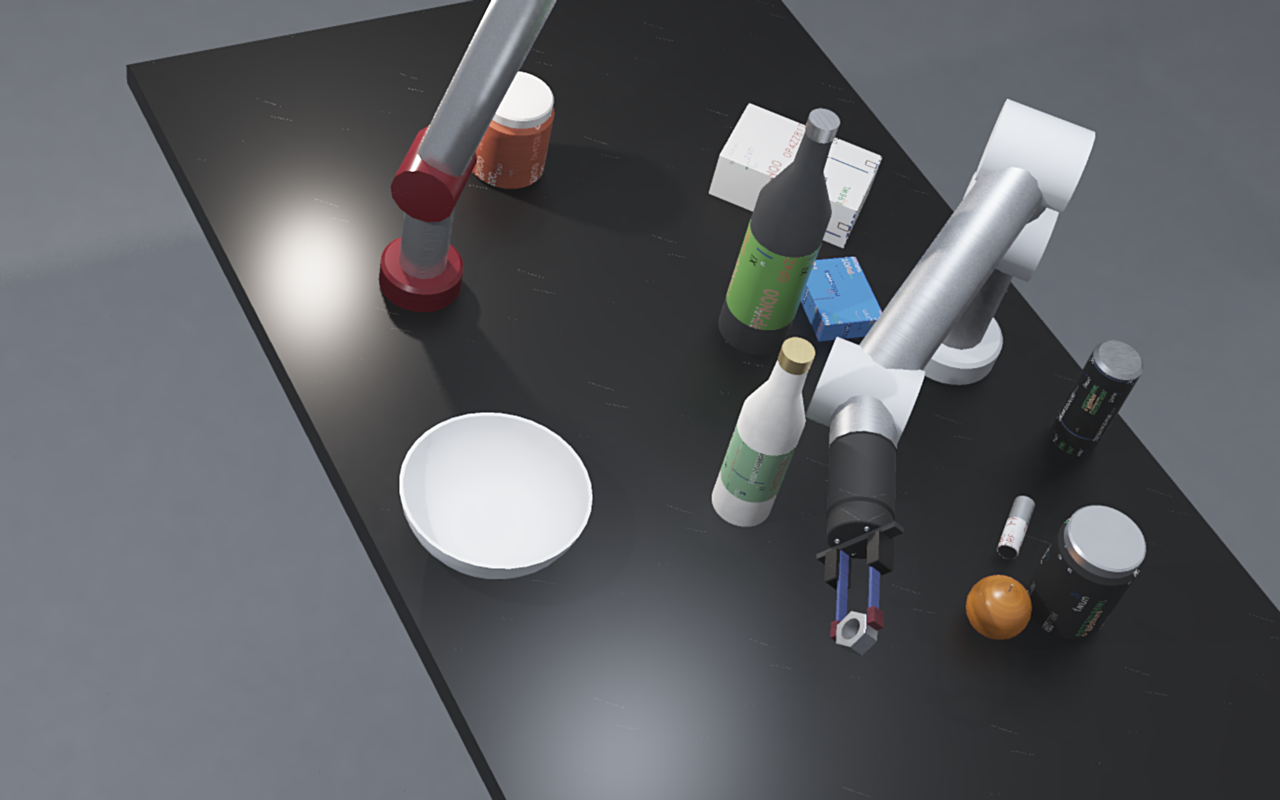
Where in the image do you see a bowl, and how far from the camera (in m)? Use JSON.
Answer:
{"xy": [494, 495], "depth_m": 1.764}

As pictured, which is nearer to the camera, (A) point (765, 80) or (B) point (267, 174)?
(B) point (267, 174)

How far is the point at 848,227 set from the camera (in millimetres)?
2057

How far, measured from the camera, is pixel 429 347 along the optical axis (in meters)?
1.875

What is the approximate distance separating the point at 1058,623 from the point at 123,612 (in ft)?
4.480

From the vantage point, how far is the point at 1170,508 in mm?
1920

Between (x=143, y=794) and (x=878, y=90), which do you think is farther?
(x=878, y=90)

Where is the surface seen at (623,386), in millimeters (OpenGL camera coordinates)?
(-17, 14, -1889)

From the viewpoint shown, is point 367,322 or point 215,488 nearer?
point 367,322

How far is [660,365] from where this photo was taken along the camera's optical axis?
1917mm

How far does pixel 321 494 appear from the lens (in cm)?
273.1

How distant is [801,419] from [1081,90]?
2.226 m

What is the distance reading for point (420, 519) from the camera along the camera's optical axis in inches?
67.28

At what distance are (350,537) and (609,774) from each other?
3.832 feet

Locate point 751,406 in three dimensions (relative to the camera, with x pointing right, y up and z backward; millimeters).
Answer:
(103, -6, -1701)

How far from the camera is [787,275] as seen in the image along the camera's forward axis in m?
1.859

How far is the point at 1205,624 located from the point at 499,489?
715 mm

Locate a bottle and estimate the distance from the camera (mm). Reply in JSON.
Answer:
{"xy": [781, 245], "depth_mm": 1828}

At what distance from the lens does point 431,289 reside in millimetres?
1880
